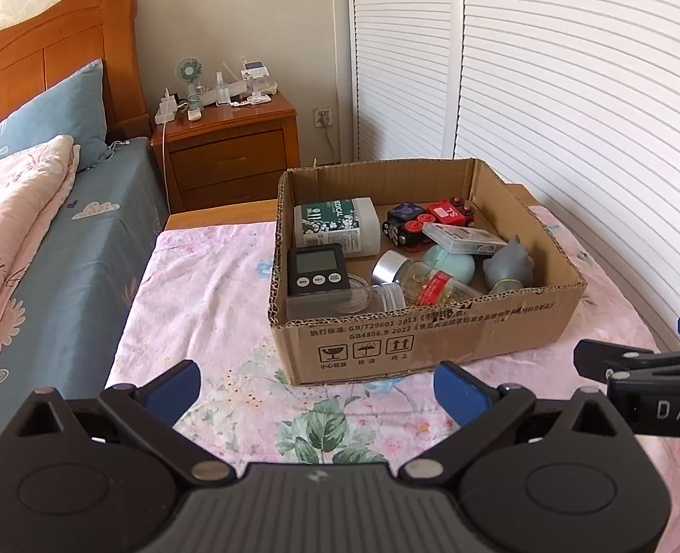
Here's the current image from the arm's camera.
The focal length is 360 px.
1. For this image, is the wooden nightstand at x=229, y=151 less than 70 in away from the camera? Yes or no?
Yes.
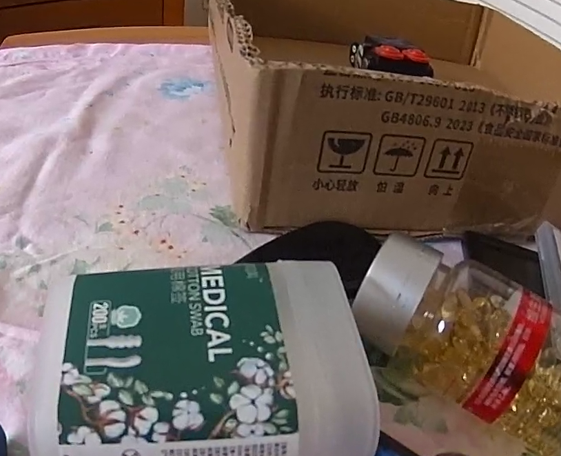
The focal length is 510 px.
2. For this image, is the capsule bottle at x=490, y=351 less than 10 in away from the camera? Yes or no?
Yes.
